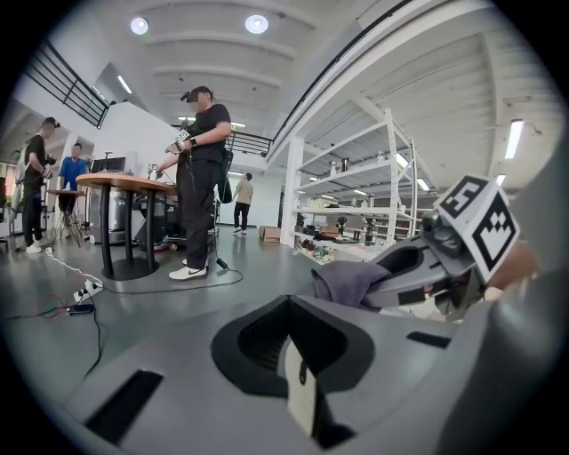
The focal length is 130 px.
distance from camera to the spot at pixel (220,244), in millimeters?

~2152 millimeters

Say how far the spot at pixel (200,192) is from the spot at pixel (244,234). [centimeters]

~269.2 centimeters

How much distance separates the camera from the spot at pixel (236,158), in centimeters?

~434.7 centimeters

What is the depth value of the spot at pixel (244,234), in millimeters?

~3506 millimeters

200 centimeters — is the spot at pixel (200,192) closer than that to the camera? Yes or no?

Yes

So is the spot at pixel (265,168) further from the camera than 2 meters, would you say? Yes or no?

Yes

